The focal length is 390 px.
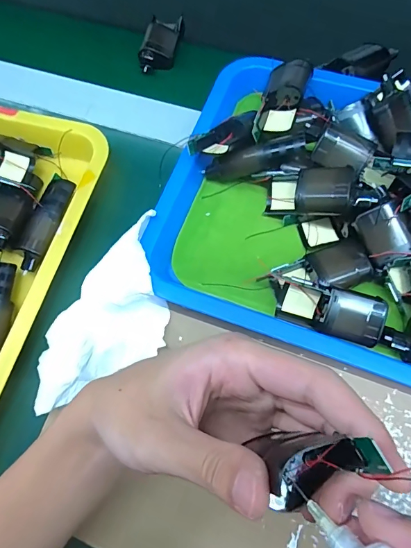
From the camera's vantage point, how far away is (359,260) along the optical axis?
305mm

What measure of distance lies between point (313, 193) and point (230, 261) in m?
0.087

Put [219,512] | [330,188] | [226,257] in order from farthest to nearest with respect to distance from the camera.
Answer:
[226,257]
[330,188]
[219,512]

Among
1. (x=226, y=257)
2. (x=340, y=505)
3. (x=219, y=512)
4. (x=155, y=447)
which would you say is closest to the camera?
(x=340, y=505)

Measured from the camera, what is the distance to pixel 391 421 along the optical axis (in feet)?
0.943

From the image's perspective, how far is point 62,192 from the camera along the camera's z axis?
355mm

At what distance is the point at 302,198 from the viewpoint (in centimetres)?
31.3

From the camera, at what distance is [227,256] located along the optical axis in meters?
0.338

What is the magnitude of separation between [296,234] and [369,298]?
8.6 cm

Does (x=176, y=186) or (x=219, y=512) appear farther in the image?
(x=176, y=186)

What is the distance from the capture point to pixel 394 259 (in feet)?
0.965

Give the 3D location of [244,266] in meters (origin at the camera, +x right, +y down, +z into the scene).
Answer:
(0.033, -0.007, 0.334)

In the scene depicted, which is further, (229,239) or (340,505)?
(229,239)

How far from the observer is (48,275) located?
32.4 centimetres

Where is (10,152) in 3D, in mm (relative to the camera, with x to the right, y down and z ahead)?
(-187, -117, 375)

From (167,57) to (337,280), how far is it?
32.4cm

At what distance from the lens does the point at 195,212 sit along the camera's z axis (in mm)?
351

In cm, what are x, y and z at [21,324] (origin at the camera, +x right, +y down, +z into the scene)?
(-14.5, 4.0, 30.8)

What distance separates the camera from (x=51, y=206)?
1.153 ft

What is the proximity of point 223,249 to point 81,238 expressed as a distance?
0.134 m

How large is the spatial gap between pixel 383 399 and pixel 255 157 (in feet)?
0.714

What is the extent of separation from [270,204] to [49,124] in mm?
224

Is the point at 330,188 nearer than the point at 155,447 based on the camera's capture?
No
